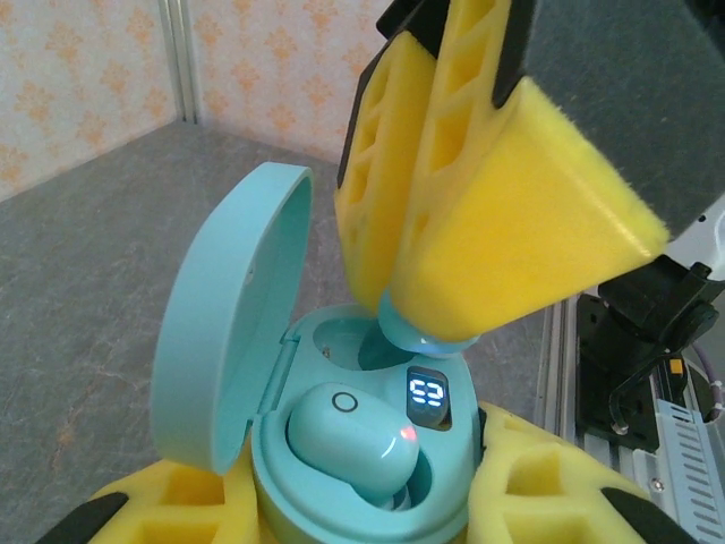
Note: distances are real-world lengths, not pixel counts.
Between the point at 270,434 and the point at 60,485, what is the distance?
35.4cm

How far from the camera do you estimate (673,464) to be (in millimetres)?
390

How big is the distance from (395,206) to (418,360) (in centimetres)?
3.2

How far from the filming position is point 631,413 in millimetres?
418

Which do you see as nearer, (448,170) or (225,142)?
(448,170)

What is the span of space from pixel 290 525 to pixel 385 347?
1.73 inches

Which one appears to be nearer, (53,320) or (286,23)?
(53,320)

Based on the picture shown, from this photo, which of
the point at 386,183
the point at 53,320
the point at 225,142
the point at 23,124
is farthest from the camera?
the point at 225,142

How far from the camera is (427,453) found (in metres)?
0.071

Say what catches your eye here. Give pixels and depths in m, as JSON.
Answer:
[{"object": "lit display", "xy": [427, 397], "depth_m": 0.082}, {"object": "lid", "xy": [227, 329], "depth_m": 0.050}, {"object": "pale teal charging case", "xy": [272, 459], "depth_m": 0.066}]

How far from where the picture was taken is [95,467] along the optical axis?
0.338 m

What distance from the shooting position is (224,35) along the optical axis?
0.765m

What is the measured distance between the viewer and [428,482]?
6.8 centimetres

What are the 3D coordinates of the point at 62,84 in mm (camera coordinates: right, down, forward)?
(-423, -271, 634)

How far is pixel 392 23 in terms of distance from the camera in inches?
4.60

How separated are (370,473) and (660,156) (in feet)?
0.202

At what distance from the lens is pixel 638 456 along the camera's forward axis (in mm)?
393

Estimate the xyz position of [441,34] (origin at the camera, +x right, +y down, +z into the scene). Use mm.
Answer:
(19, -53, 99)
